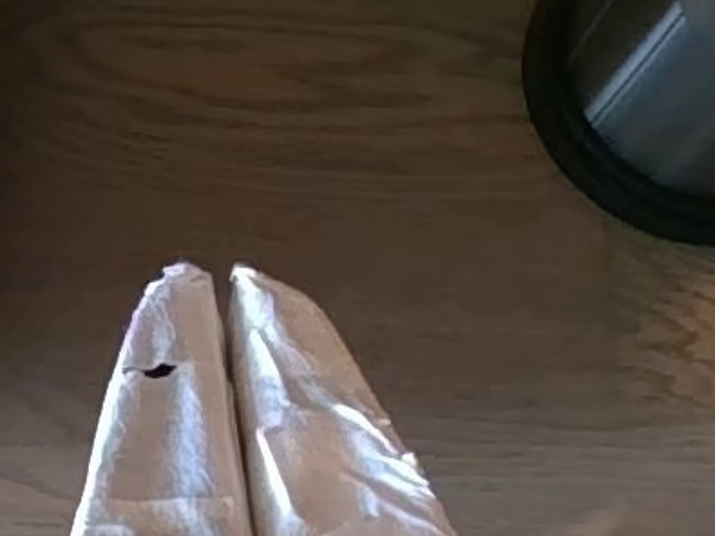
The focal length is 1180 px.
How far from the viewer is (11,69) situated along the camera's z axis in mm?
765

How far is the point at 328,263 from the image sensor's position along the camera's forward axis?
756 millimetres

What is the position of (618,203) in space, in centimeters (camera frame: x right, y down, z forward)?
(15.9, -3.8, 79.5)

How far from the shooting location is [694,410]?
762 millimetres

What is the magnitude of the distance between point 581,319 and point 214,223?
0.775ft

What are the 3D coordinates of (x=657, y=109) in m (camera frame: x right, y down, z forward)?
(0.166, -0.088, 0.728)

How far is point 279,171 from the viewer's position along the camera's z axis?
2.534ft

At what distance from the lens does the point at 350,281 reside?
0.754m

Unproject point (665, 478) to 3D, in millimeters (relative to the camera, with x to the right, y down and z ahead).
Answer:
(180, 129, 743)

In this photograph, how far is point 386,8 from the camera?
82.8 cm

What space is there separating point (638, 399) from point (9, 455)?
0.383 meters

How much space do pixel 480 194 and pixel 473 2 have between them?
0.142 meters

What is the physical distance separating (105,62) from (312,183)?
160 millimetres

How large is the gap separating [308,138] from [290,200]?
0.046m

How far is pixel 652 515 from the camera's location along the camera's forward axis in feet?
2.409

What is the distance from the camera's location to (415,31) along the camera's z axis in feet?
2.705

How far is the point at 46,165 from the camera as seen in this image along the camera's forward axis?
2.443ft
